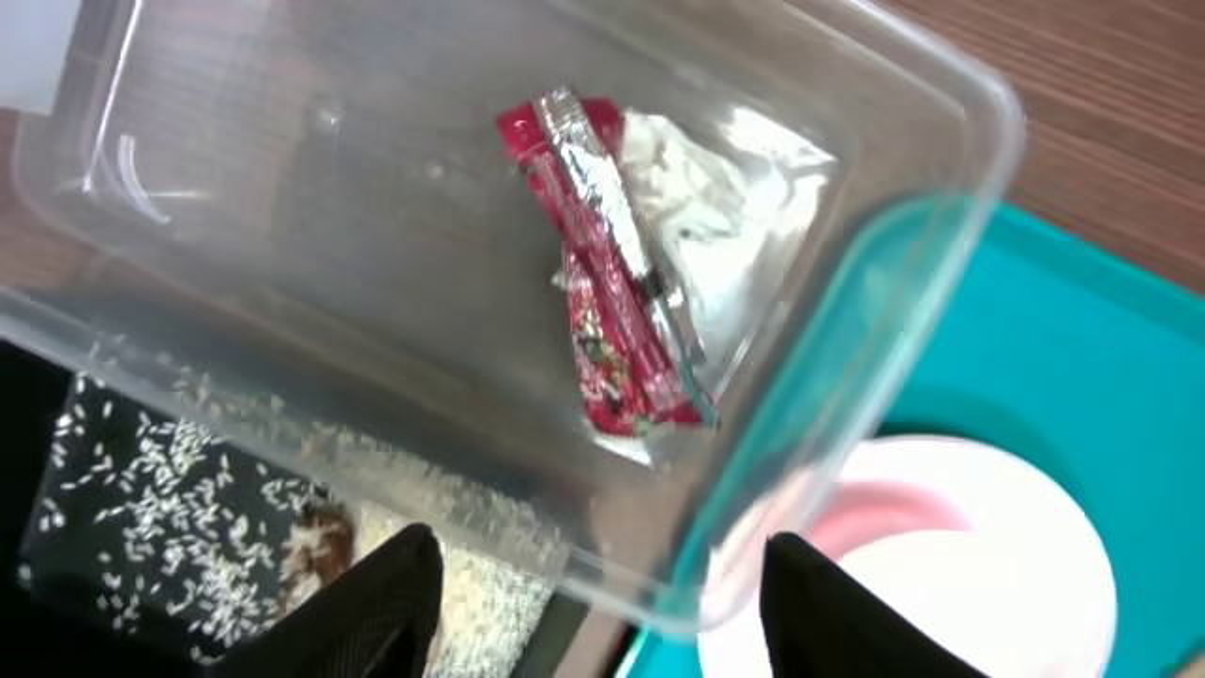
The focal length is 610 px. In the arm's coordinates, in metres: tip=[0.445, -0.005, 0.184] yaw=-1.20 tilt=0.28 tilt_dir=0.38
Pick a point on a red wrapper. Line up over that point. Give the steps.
Red wrapper: at (642, 394)
Going straight down, the gripper lands at: (603, 360)
Offset right in the picture ≈ 0.016 m
Offset up in the picture ≈ -0.014 m
Picture right, in the arm's axes = (cos(yaw), sin(yaw)) = (cos(-1.20), sin(-1.20)) = (0.362, -0.932)
Picture up, in the arm's axes = (-sin(yaw), cos(yaw)) = (0.932, 0.362)
Move = offset right * picture right + offset up * picture up = 0.016 * (0.362, -0.932) + (-0.014) * (0.932, 0.362) = (-0.007, -0.020) m
Goal = tip + move = (0.445, -0.005) + (-0.007, -0.020) = (0.438, -0.025) m
Length of the move = sqrt((-0.007)^2 + (-0.020)^2) = 0.021 m
Lined up already (within 0.02 m)? 0.021 >= 0.02, so no
